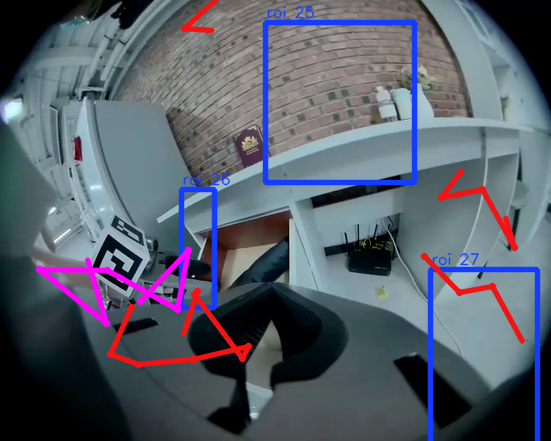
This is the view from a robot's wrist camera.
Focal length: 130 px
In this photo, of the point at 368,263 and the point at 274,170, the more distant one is the point at 368,263.
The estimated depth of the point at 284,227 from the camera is 30.5 cm.
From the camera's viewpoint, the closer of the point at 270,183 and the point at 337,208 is the point at 270,183.
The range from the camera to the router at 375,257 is 67.5 cm.
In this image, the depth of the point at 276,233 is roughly 33.0 cm.
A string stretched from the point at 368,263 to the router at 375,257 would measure 6.5 cm.
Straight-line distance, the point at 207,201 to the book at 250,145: 52.4 cm.
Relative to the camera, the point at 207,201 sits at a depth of 27.4 cm.
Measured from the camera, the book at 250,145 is 65.4 cm away.
